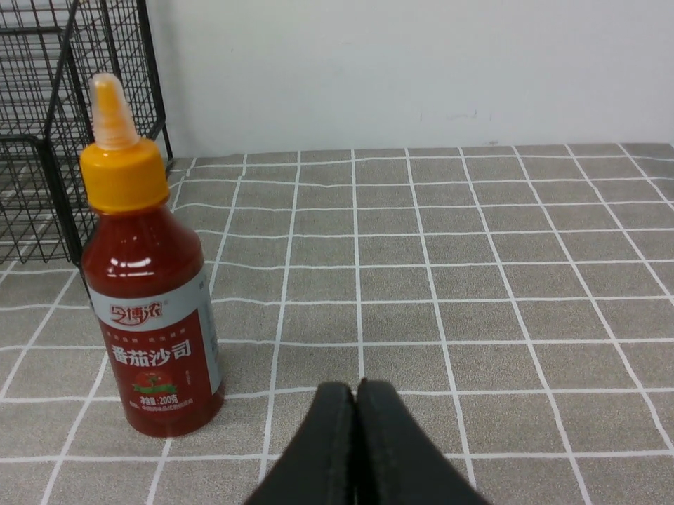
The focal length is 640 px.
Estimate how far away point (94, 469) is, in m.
0.308
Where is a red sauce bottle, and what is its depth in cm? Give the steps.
Pixel: (144, 274)
Edges: (82, 271), (198, 237)
Size in the image = sqrt((198 - 82)**2 + (271 - 237)**2) = 121 px
Physical size ~ 5.1 cm
Depth = focal length * physical size / size in the image = 640 * 5.1 / 121 = 27.0 cm
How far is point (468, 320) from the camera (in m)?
0.396
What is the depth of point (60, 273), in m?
0.443
